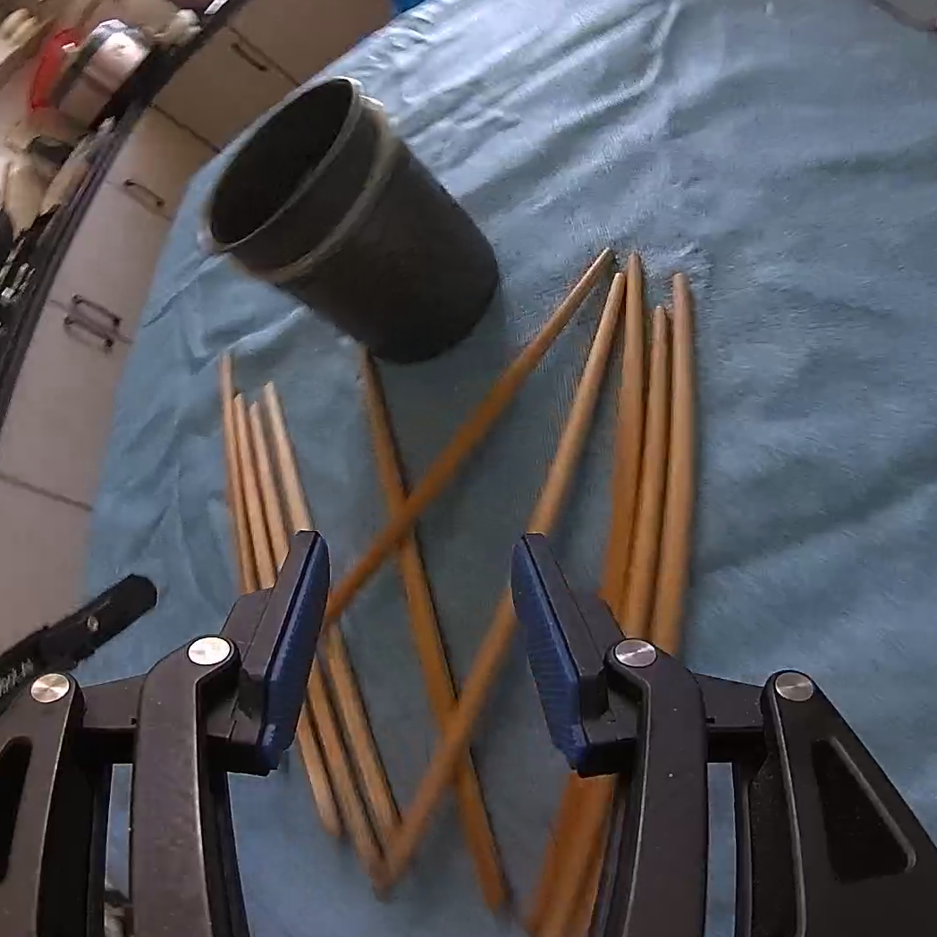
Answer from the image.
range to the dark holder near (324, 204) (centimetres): 15.7
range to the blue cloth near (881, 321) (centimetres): 12.2
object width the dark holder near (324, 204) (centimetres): 6.5
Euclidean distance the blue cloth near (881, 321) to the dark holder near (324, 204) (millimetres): 177
